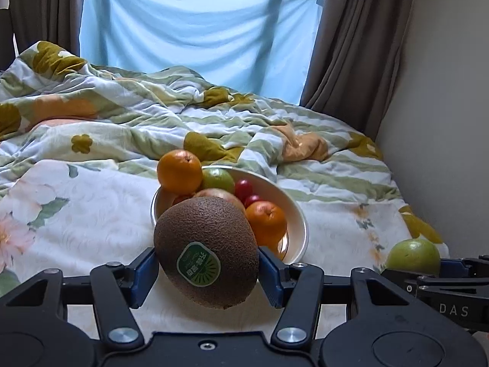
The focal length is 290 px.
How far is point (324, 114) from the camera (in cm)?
130.9
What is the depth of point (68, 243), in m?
0.310
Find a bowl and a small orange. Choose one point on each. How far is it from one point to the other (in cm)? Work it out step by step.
Bowl: pixel (293, 244), depth ≈ 34.2 cm
Small orange: pixel (178, 168), depth ≈ 33.6 cm
Difference across the image ≈ 17.0 cm
Depth difference = 34.2 - 33.6 = 0.6 cm
Distance = sqrt(difference across the image^2 + depth difference^2) = sqrt(17.0^2 + 0.6^2) = 17.0 cm
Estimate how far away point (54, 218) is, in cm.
33.6
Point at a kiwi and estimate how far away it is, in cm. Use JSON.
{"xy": [206, 249], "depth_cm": 11.9}
